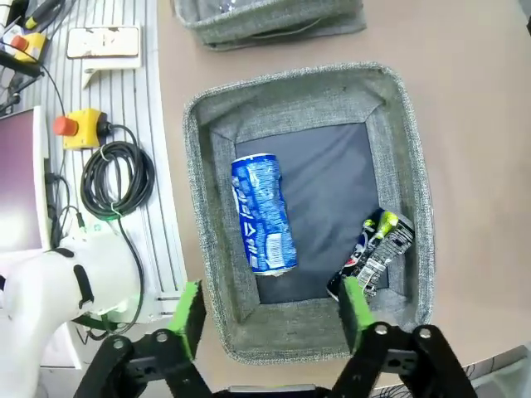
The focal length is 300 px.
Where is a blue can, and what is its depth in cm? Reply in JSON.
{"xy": [262, 214], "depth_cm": 31.2}
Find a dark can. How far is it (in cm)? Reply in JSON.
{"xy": [378, 252], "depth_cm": 29.2}
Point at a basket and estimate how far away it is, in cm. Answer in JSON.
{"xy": [197, 190], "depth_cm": 28.8}
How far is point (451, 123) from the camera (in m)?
0.322
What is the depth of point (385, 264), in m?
0.293
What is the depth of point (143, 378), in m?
0.088
